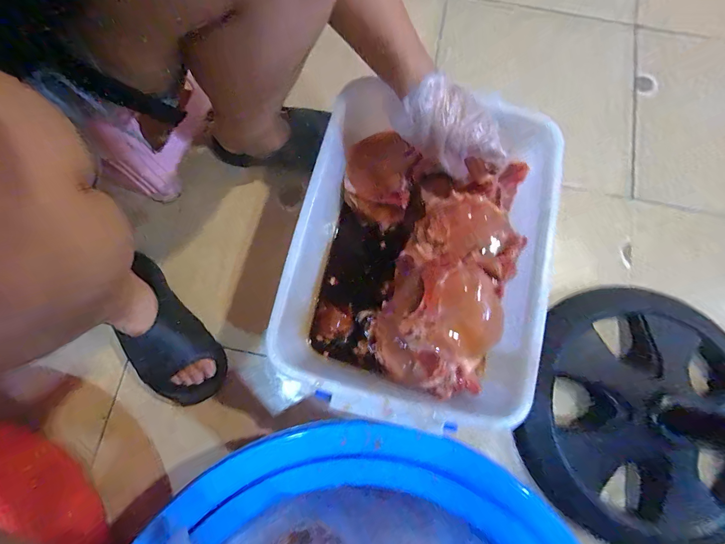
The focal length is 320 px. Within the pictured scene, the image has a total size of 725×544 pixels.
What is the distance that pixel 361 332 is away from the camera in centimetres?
49.1

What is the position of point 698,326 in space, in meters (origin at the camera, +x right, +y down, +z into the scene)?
(0.515, 0.084, 0.494)

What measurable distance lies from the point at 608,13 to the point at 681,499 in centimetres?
93.1

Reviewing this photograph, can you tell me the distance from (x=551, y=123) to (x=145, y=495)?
747 mm

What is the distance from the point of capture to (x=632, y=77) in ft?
2.04

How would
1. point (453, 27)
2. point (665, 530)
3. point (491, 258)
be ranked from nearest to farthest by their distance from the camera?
point (491, 258), point (665, 530), point (453, 27)

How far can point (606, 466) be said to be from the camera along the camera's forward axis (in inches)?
19.10

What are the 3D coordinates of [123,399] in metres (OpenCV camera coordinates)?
(-0.371, 0.199, 0.501)

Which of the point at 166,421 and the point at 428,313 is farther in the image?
the point at 166,421

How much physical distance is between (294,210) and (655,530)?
73.1 centimetres

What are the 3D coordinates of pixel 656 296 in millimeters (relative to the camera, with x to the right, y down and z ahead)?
(479, 41, 525)

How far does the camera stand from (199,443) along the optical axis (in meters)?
0.52

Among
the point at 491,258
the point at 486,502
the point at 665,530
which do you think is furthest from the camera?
the point at 665,530

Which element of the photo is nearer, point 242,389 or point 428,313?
point 428,313

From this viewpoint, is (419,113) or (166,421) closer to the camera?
(419,113)

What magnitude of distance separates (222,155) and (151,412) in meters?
0.44

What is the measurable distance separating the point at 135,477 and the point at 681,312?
871 mm

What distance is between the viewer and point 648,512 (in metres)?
0.47

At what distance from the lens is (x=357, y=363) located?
0.48 meters

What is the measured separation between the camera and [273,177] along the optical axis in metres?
0.58

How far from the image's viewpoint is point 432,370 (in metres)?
0.37

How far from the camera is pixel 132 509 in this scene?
1.473ft

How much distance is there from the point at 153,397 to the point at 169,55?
1.591ft
